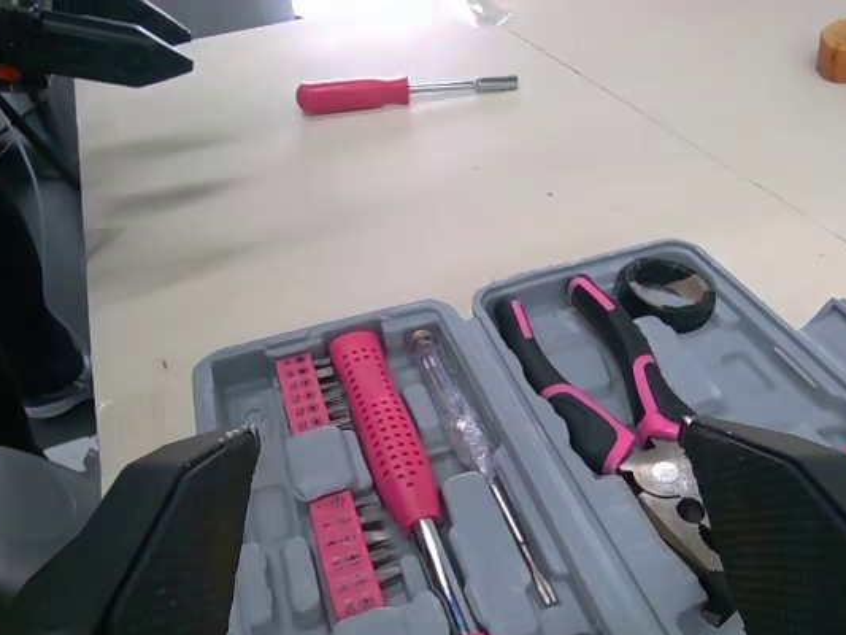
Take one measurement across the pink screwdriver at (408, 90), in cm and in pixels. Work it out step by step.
True span ≈ 17.4 cm
Opposite edges: (297, 99), (517, 83)
Span in pixels = √((517 − 297)² + (99 − 83)²) = 221 px
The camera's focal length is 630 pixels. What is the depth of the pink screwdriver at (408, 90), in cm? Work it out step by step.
Depth = focal length × true span / span in pixels = 630 × 17.4 / 221 = 49.6 cm
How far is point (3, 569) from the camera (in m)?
0.298
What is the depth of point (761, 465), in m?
0.079
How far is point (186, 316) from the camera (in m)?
0.330
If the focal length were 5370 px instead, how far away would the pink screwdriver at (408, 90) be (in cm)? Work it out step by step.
Depth = focal length × true span / span in pixels = 5370 × 17.4 / 221 = 422.8 cm
